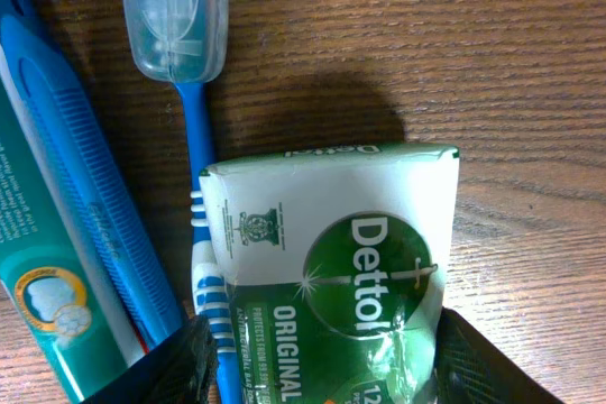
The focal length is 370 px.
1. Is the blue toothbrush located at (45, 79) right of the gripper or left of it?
Left, no doubt.
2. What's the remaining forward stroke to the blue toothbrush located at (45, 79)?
Close to 6 millimetres.
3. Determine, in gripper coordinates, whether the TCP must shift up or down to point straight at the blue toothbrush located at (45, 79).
In the gripper's frame, the vertical direction toward the blue toothbrush located at (45, 79) is up.
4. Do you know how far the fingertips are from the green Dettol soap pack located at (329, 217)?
About 39 millimetres from the green Dettol soap pack located at (329, 217).
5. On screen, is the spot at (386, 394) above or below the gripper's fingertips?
In the image, the spot at (386, 394) is below the gripper's fingertips.
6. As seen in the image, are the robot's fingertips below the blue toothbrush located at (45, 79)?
Yes.
